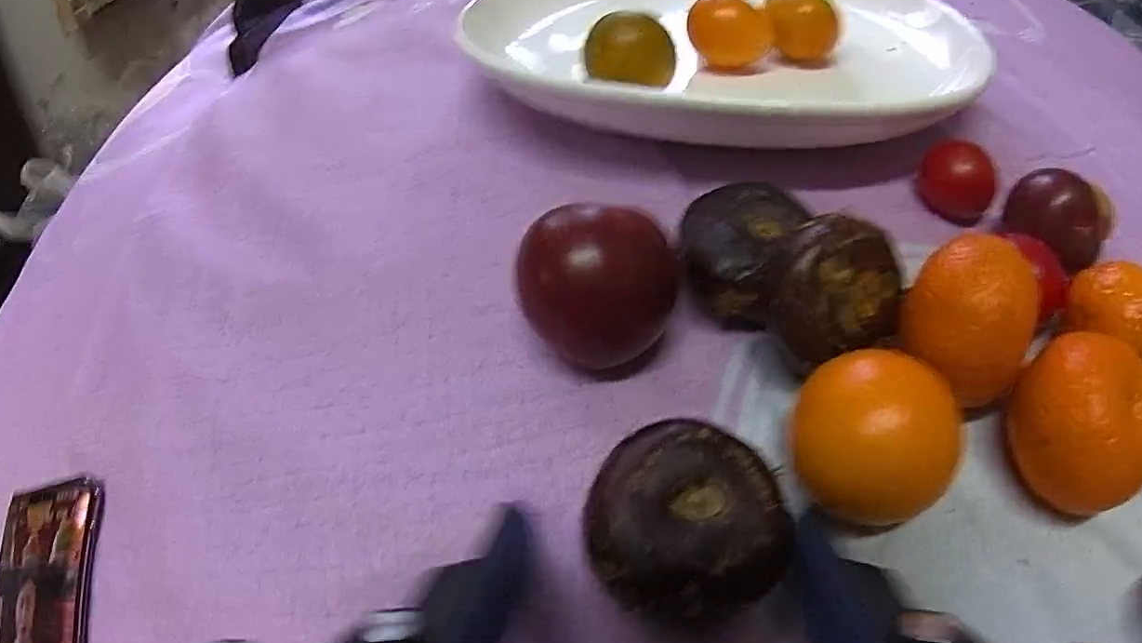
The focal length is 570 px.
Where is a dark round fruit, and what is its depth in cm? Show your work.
Pixel: (690, 533)
Edge pixels: (627, 438), (741, 609)
Span in pixels = √((741 - 627)² + (609 - 438)²) = 206 px
Physical span ≈ 4.1 cm
Distance from the camera = focal length · physical span / span in pixels = 570 · 4.1 / 206 = 11.3 cm
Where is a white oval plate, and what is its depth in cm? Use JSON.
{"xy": [911, 62], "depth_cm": 24.1}
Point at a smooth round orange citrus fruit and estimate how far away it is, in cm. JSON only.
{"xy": [876, 423], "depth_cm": 10.2}
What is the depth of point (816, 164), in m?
0.197
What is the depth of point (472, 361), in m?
0.150
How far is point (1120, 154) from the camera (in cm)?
22.1
